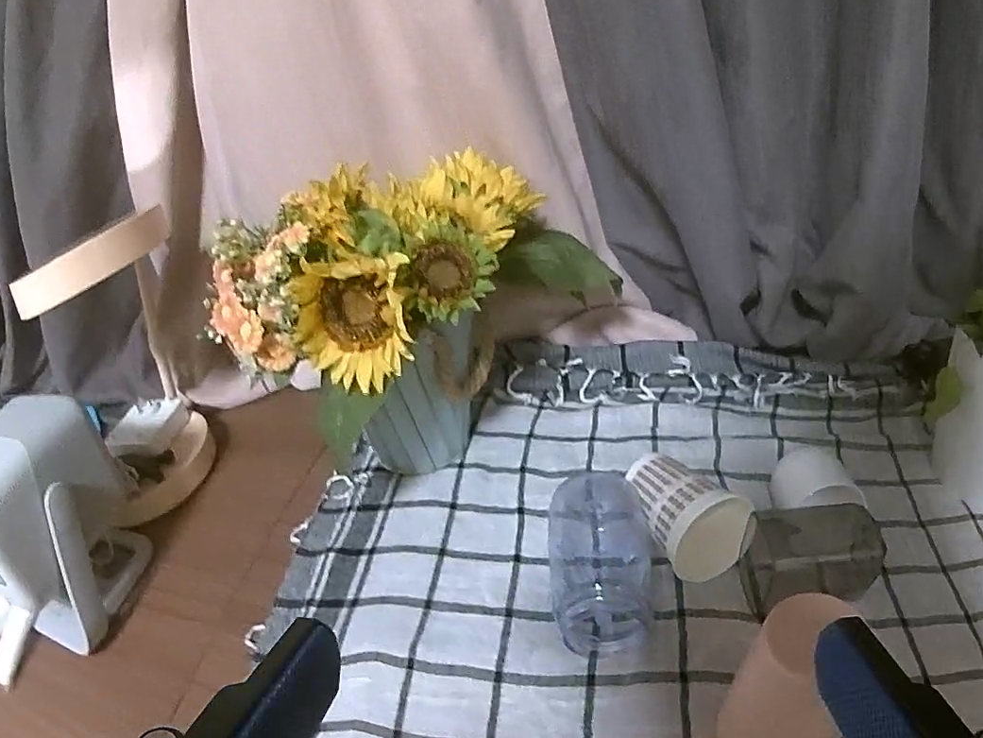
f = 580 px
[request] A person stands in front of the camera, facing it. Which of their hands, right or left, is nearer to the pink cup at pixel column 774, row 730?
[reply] Left.
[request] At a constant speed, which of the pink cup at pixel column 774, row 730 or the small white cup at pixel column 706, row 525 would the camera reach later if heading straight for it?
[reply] The small white cup.
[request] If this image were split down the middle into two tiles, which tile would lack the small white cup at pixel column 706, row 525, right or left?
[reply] Left.
